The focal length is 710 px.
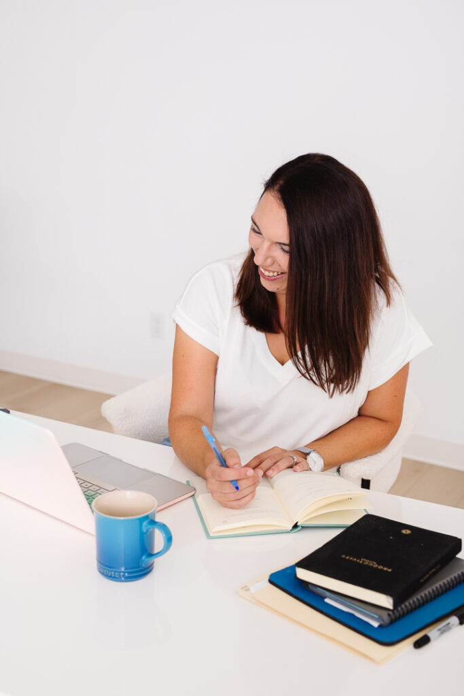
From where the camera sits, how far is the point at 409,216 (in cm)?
280

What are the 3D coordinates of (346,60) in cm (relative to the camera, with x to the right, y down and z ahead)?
(44, -111, 276)

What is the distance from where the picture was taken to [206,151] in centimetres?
314

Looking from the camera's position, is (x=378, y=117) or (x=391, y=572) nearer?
(x=391, y=572)

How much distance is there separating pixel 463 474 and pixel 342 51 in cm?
175

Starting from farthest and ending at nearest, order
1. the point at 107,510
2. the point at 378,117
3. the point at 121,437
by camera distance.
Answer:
the point at 378,117 > the point at 121,437 > the point at 107,510

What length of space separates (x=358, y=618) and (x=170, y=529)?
0.34 m

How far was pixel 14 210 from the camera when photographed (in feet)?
12.2

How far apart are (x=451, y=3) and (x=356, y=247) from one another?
5.22 feet

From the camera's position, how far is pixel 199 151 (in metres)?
3.16

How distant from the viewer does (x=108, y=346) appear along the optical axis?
3.62 metres

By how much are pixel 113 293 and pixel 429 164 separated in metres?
1.62

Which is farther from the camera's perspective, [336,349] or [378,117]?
[378,117]

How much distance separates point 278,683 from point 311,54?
257 centimetres

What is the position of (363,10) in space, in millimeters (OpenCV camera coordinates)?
(494, -1270, 2682)

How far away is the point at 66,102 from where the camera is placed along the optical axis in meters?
3.41

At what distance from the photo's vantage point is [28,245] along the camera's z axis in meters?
3.73

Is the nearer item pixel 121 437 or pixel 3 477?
pixel 3 477

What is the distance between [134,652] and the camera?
0.79 metres

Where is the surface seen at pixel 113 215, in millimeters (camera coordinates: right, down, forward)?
(-572, -639, 3430)

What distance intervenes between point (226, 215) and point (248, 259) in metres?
1.62

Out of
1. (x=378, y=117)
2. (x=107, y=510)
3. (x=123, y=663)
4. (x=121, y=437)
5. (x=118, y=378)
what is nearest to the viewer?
(x=123, y=663)

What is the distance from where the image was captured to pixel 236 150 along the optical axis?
3.08m
